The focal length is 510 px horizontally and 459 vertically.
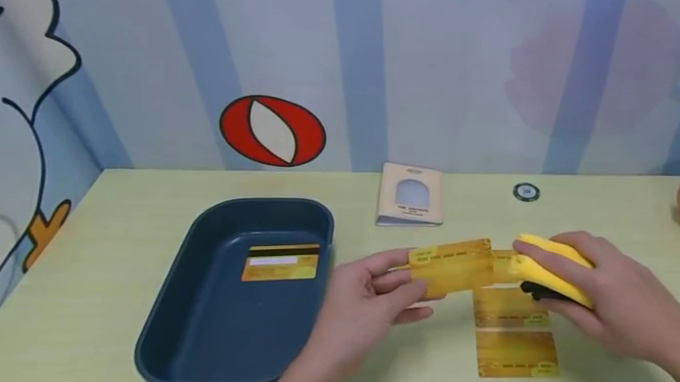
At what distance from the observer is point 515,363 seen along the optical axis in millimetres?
539

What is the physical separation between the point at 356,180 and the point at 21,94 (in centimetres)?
40.9

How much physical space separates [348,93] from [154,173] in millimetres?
307

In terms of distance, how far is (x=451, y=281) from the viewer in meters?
0.500

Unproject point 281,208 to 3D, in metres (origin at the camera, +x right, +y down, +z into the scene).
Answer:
(-0.069, 0.022, 0.659)

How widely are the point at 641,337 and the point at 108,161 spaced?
0.729 m

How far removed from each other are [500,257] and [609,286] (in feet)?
0.429

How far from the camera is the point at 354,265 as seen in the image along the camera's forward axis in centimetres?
48.7

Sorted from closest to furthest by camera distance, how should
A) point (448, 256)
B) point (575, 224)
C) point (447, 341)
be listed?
point (448, 256) < point (447, 341) < point (575, 224)

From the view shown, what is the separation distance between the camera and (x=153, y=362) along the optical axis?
1.826 feet

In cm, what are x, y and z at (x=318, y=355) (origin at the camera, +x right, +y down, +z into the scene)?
(-1.4, 14.3, 43.4)

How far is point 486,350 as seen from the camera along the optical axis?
0.555 m

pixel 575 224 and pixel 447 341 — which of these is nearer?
pixel 447 341

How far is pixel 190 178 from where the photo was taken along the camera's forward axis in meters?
0.774

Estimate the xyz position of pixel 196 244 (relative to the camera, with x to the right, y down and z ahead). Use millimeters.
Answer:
(-158, 64, 635)

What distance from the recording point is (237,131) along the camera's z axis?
735 mm

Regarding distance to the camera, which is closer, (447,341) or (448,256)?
(448,256)

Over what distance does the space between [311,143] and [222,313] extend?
261 millimetres

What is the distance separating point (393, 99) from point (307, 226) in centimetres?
21.0

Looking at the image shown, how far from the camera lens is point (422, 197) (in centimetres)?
70.3

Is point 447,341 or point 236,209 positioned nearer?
point 447,341

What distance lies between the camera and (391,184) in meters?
0.713

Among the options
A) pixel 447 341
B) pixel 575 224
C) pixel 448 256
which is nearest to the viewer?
pixel 448 256
